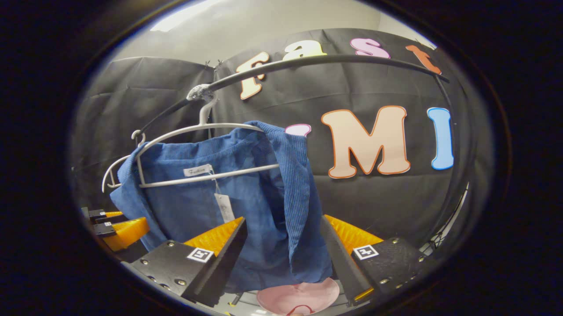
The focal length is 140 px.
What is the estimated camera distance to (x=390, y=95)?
0.374 metres

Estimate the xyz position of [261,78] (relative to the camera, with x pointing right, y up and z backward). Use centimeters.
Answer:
(-12.1, 53.8, -66.1)

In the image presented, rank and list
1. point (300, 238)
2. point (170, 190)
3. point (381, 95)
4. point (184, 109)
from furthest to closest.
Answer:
point (184, 109)
point (381, 95)
point (300, 238)
point (170, 190)

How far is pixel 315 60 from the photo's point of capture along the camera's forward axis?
151 millimetres

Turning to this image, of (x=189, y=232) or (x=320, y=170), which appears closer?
(x=189, y=232)

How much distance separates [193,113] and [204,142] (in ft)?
2.301

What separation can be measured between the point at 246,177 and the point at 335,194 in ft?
1.442

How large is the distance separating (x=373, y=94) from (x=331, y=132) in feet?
0.889

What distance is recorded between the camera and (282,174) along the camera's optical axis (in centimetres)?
21.9

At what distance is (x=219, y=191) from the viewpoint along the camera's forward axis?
0.751 feet

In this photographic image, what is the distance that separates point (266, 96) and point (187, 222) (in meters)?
0.709

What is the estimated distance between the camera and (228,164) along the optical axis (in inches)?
9.29

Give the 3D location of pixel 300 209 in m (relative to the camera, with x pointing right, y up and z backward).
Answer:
(0.029, -0.089, -0.215)

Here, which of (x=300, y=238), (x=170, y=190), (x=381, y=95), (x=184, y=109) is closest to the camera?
(x=170, y=190)

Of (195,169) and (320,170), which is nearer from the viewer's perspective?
(195,169)

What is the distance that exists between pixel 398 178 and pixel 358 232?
0.510m

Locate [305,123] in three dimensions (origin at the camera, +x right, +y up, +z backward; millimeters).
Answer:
(100, 192, -587)

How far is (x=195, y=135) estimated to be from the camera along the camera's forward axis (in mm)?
748

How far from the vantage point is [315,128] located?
56.7 cm

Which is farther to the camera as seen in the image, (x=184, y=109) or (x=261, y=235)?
(x=184, y=109)

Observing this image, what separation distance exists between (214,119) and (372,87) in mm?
935

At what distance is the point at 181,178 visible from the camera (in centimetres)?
20.3

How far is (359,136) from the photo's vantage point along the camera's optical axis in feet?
1.553
